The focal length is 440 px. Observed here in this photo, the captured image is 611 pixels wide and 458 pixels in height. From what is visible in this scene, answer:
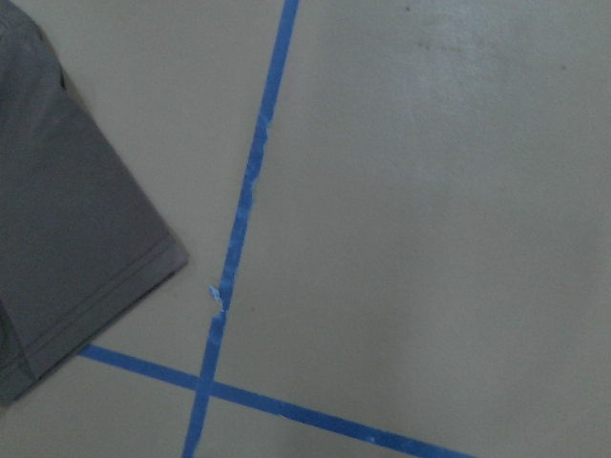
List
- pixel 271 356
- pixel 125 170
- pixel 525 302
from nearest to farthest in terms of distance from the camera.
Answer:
pixel 525 302, pixel 271 356, pixel 125 170

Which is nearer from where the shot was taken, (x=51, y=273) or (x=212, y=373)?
(x=212, y=373)

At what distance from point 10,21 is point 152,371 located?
0.28 metres

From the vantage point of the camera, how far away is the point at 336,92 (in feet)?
0.95

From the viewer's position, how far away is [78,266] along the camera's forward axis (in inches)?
12.30

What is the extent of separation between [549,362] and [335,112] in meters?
0.20

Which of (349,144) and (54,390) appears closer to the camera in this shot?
(349,144)

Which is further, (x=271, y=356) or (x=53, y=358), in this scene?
(x=53, y=358)

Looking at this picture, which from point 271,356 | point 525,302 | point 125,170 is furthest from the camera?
point 125,170

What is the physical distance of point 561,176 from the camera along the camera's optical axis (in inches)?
10.48

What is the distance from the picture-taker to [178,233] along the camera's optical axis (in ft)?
0.99

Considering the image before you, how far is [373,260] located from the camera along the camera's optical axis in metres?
0.28

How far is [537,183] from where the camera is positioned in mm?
268

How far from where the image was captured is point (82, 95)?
0.32 m

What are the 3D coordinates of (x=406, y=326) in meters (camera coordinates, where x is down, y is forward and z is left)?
(0.062, 0.277, -0.062)

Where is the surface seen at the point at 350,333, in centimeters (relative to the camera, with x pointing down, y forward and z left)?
(6.8, 28.2, -2.8)

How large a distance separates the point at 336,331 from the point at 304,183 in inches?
3.87

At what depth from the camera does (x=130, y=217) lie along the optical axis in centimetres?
30.8

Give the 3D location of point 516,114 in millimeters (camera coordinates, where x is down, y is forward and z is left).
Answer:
(-70, 271, -129)

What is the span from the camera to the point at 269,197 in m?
0.29

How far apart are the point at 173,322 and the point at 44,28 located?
23.6 cm

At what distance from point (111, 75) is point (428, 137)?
0.23 meters

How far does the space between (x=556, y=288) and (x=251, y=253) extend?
190 millimetres
